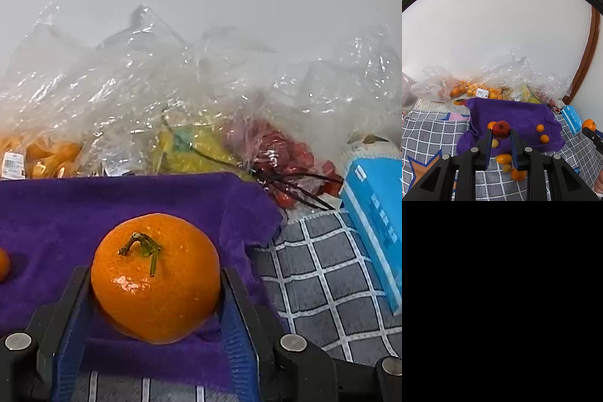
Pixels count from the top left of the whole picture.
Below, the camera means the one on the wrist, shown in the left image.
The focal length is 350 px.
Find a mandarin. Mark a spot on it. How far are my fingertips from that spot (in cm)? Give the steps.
Where the fingertips would meet: pixel (158, 284), depth ≈ 12.9 cm
Mandarin: pixel (155, 284), depth ≈ 9.7 cm
Ahead = object depth − fingertip depth = 9.7 − 12.9 = -3.2 cm
Right of the fingertips ≈ -0.1 cm
Down from the fingertips ≈ -0.9 cm
Distance = √(ahead² + right² + down²) = √((-3.2)² + (-0.1)² + (-0.9)²) = 3.3 cm
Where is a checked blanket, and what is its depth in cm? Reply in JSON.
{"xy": [320, 294], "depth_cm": 28.3}
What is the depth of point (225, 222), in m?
0.34
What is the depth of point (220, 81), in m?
0.36
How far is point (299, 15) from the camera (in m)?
0.41
